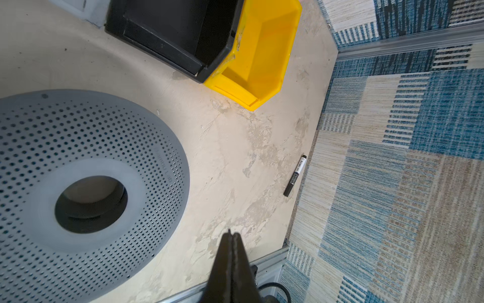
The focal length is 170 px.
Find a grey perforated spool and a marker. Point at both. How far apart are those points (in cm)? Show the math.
Grey perforated spool: at (73, 135), depth ~ 14.3 cm
Marker: at (301, 163), depth ~ 57.4 cm
Difference across the image ~ 37.4 cm
Depth difference = 57.4 - 14.3 = 43.1 cm
Distance = sqrt(difference across the image**2 + depth difference**2) = sqrt(37.4**2 + 43.1**2) = 57.1 cm
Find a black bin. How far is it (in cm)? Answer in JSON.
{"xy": [184, 32], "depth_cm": 24.7}
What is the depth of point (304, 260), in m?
0.625
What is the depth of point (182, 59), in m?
0.216
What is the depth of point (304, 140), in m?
0.578
